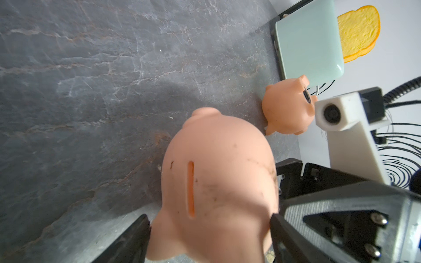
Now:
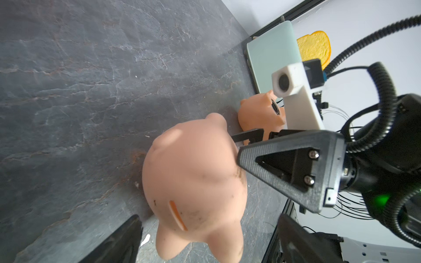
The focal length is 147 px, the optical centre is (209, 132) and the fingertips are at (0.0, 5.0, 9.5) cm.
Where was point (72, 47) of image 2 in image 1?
[95, 12]
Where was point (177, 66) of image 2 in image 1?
[203, 42]
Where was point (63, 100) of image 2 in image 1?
[86, 71]
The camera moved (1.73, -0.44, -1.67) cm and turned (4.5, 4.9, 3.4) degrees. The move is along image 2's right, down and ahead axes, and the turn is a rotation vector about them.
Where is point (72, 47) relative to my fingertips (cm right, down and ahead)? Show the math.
In image 1: (95, 12)
Lens distortion: small
Corrected for the turn = (95, 12) rotated by (-4.5, -4.9, -3.4) degrees = (74, 30)
Disparity in y = 30 - 47 = -17 px
Pixels from centre = 30 - 132 = -102 px
Depth = (focal length * move down - pixels from centre * move ahead) / disparity = (147 * (-0.44) - (-102) * (-1.67)) / (-17) = (-64.68 - 170.34) / (-17) = -235.02 / (-17) = 13.8 cm
Right of the camera: about -12.8 cm
Down from the camera: about -7.5 cm
From the fingertips = (right, down, depth) - fingertips = (-12.8, -7.5, 13.8) - (0.0, 5.0, 9.5) = (-12.8, -12.5, 4.3) cm
Between the fingers? no
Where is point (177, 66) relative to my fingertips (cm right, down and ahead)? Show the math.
In image 1: (203, 42)
Lens distortion: small
Corrected for the turn = (203, 42) rotated by (-4.5, -4.9, -3.4) degrees = (186, 57)
Disparity in x = 186 - 177 = 9 px, too small to triangulate
Estimated depth: about 24.9 cm
Right of the camera: about -5.3 cm
Down from the camera: about -10.6 cm
From the fingertips = (right, down, depth) - fingertips = (-5.3, -10.6, 24.9) - (0.0, 5.0, 9.5) = (-5.3, -15.6, 15.4) cm
Between the fingers? no
